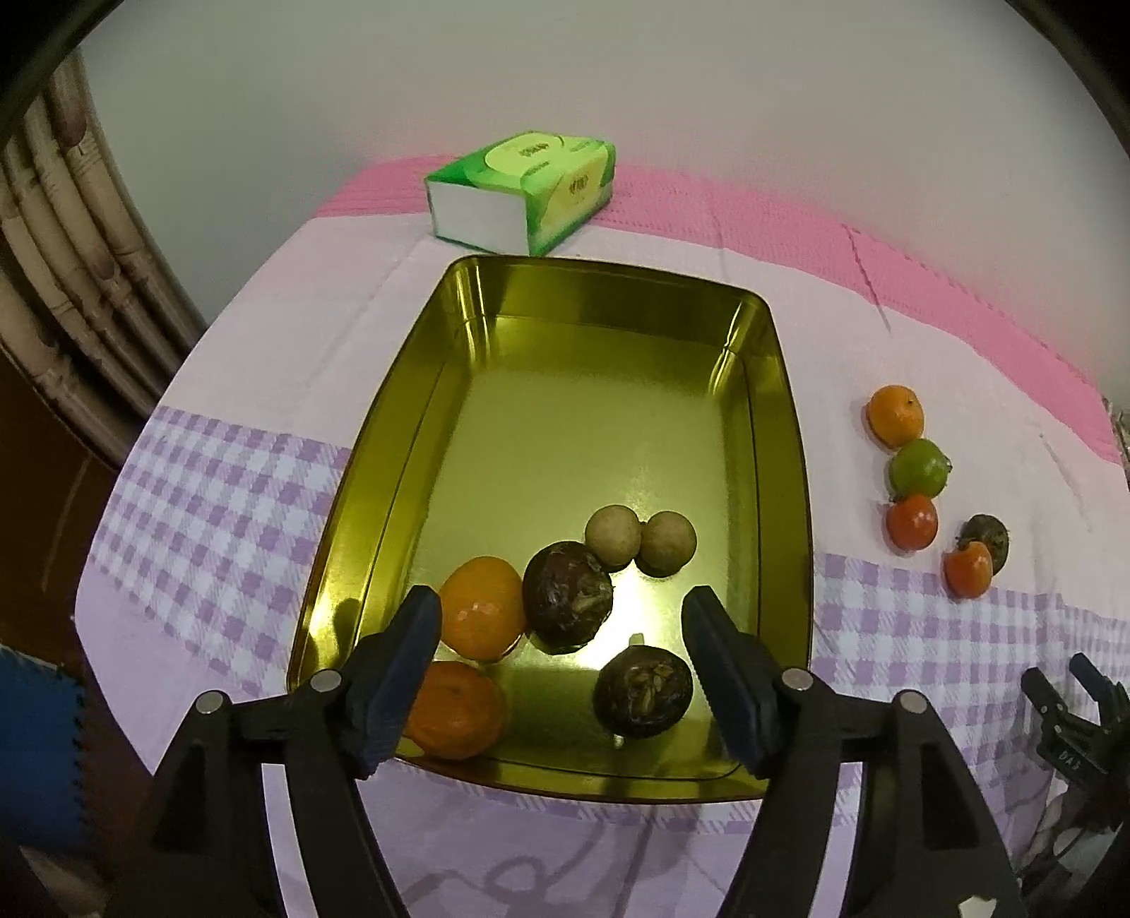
To grasp the dark brown round fruit near (566, 587), the gripper must open about 3 cm.
The distance between the lens and the orange-red tomato near (912, 521) is 18 cm.
Between the dark brown round fruit near (566, 587) and the gold tin, the lens is nearest to the dark brown round fruit.
